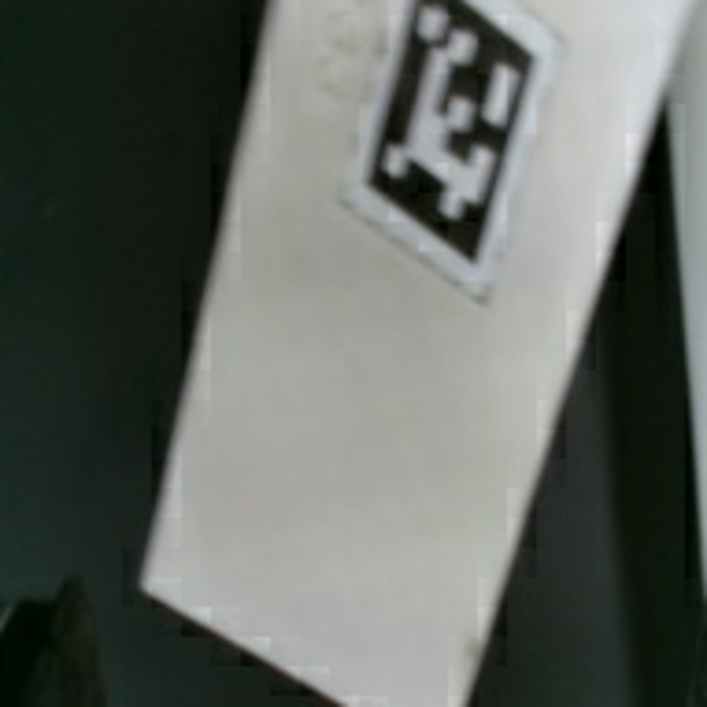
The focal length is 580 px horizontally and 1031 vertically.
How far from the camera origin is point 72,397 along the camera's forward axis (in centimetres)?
12.6

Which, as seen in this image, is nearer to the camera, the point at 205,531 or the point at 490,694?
the point at 205,531

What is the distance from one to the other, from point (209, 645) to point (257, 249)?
0.227 feet

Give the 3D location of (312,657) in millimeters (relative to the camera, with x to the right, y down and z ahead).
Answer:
(-7, 30, 105)

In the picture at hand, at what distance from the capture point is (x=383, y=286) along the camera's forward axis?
94mm

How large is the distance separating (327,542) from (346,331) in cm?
2.2

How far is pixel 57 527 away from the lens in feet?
0.43

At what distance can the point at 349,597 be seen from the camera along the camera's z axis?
0.338 feet

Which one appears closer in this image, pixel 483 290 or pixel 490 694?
pixel 483 290

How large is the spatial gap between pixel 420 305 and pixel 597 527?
6.8 cm

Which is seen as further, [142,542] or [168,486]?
[142,542]

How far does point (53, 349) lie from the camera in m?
0.12

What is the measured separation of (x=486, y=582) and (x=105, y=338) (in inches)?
3.24

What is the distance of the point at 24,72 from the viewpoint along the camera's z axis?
0.375 ft

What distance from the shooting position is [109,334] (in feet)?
0.41

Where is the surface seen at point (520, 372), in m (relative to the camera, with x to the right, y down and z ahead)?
(0.028, 0.002, 0.097)

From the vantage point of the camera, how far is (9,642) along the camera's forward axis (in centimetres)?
7.1

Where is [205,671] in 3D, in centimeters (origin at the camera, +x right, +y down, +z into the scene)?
(-3.5, 4.2, 13.9)

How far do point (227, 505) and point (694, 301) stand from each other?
0.10 meters

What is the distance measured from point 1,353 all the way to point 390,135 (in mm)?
88

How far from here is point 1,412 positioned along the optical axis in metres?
0.13
